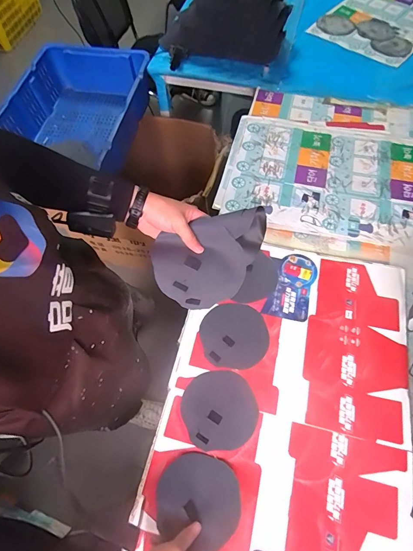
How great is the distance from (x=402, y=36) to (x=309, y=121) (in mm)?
757

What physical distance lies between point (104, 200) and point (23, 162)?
12.4 centimetres

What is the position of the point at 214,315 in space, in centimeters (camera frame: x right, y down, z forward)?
(1.8, 9.1, 75.8)

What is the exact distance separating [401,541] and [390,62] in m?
1.485

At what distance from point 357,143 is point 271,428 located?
863 mm

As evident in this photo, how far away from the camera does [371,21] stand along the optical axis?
1369mm

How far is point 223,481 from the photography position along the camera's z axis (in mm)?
593

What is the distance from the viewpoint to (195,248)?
57.6cm

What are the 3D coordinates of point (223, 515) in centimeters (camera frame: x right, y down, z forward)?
(2.8, 40.2, 55.5)

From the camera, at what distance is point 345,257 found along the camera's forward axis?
0.828 metres

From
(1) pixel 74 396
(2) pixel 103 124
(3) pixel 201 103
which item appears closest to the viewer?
(1) pixel 74 396

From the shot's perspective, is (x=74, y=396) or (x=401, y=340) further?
(x=401, y=340)

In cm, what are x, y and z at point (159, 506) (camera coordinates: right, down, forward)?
(-7.9, 39.1, 56.2)

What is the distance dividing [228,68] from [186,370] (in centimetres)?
116.7

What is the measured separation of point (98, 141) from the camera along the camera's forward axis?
4.474 ft

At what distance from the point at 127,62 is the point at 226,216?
3.859 ft

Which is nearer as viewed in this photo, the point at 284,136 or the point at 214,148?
the point at 284,136

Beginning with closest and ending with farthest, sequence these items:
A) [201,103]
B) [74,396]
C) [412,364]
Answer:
[74,396], [412,364], [201,103]

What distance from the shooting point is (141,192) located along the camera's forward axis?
531mm

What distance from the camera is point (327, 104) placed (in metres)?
1.118

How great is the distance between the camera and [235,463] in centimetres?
61.7

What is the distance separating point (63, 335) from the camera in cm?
37.6

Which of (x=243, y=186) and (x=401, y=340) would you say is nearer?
(x=401, y=340)
